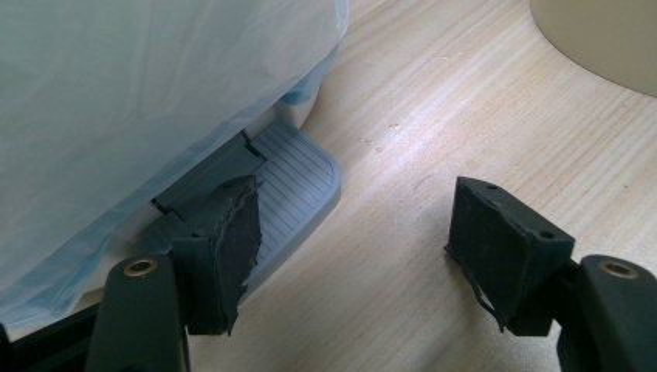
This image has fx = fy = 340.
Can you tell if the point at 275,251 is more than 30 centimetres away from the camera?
No.
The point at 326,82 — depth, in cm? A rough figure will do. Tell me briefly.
The estimated depth of the point at 326,82 from the camera is 16 centimetres.
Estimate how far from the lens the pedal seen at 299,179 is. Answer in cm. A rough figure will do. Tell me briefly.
Looking through the camera, the pedal seen at 299,179 is about 12 centimetres away.
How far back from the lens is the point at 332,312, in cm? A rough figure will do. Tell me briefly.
The point at 332,312 sits 10 centimetres from the camera.
